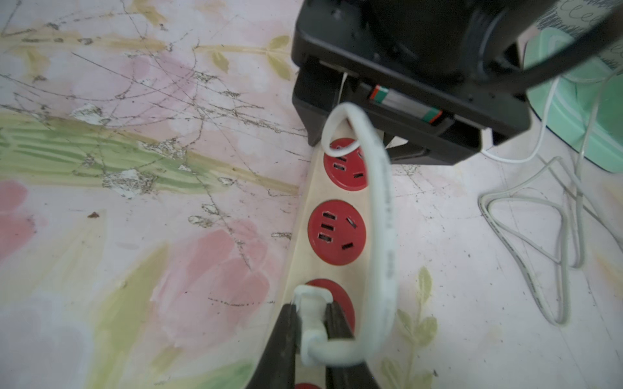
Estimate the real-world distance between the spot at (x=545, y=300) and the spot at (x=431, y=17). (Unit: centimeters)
27.1 centimeters
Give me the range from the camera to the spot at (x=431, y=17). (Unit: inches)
2.6 inches
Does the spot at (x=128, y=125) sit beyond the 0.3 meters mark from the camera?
nope
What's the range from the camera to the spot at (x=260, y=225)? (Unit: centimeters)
15.6 centimeters
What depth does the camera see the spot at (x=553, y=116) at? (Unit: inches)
11.0 inches
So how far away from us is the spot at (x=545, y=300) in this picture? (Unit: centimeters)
20.3 centimeters
